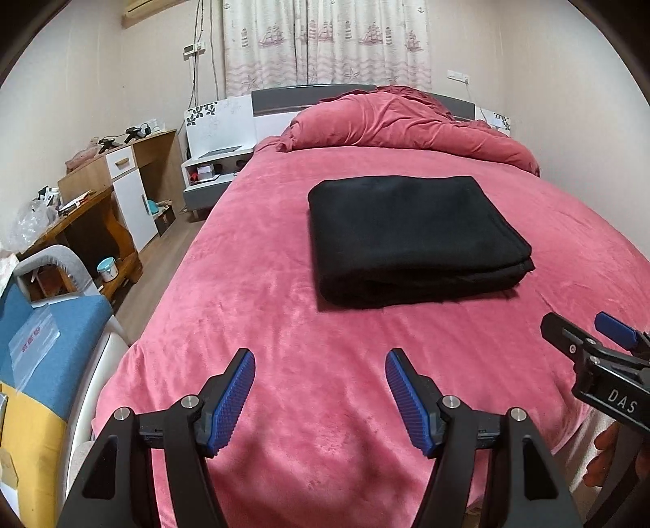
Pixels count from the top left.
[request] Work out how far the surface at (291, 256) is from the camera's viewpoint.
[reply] The camera is 342 millimetres from the surface at (291, 256).
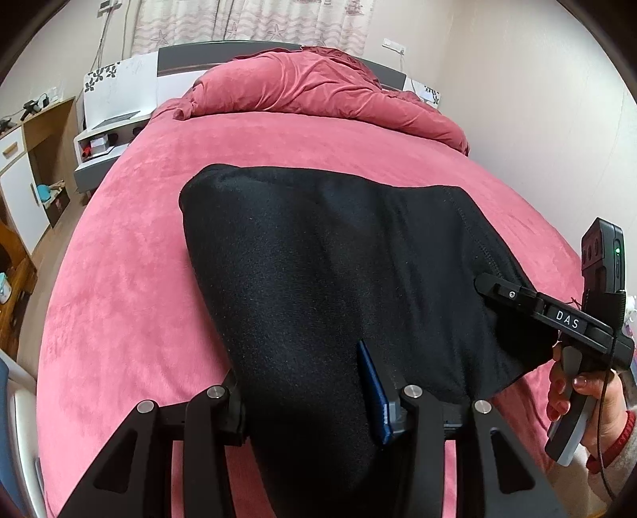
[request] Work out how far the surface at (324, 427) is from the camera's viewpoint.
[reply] The camera is 79 millimetres from the surface at (324, 427).
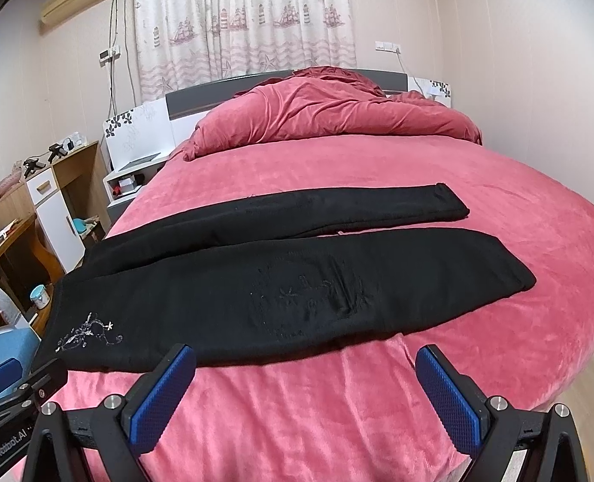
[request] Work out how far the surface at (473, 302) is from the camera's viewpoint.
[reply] The camera is 279 millimetres from the surface at (473, 302).
